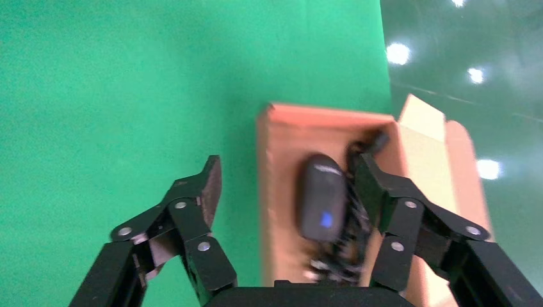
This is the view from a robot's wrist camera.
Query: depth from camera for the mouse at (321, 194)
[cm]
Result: 32.1cm or so.
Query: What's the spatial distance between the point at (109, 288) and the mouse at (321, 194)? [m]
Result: Estimated: 0.266m.
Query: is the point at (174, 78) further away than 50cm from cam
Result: No
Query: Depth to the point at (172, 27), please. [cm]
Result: 34.3cm or so.
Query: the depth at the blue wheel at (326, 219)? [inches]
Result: Somewhere near 12.5in.
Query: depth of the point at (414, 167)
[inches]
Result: It's 16.2in away.
